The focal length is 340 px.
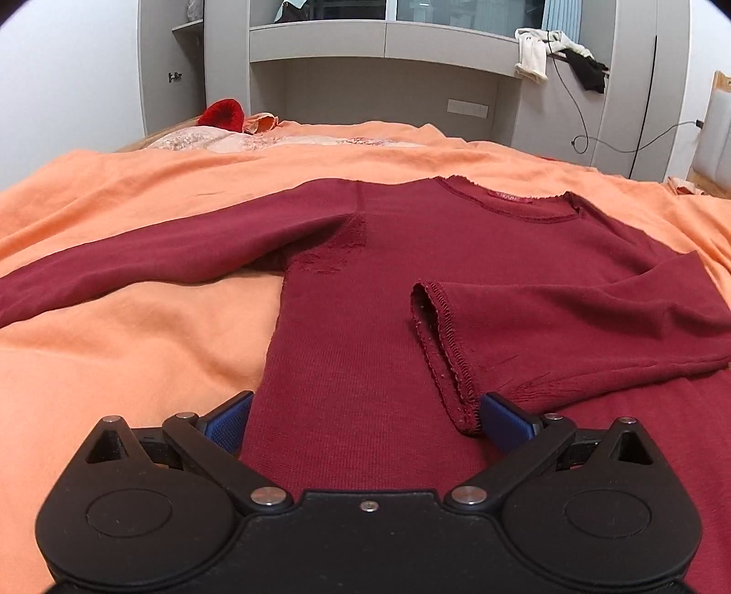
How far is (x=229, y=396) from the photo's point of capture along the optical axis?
0.478ft

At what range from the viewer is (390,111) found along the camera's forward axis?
6.111ft

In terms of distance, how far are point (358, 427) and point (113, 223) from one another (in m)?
0.36

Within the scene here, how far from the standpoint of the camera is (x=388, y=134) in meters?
0.94

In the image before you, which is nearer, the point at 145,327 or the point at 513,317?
the point at 145,327

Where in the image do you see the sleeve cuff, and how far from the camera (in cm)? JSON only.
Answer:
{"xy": [439, 338], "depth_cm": 18.2}

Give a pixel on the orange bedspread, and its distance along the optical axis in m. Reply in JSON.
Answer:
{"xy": [114, 357], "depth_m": 0.151}

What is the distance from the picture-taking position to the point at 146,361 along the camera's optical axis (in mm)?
151

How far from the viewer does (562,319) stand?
207 millimetres

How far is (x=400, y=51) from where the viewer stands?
48.77 inches

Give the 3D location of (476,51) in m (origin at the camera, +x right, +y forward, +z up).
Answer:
(0.494, 1.177, 1.217)

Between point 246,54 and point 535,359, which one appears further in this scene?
point 246,54

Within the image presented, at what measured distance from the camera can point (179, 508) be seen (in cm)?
5.2

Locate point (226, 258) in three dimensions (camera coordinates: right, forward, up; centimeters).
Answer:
(-10.2, 22.7, 4.0)

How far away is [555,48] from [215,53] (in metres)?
1.70

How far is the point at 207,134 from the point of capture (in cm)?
72.2

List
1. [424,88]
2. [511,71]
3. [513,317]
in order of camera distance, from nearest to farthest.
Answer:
[513,317]
[511,71]
[424,88]

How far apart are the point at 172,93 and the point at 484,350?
7.087ft

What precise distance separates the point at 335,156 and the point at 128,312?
1.133ft
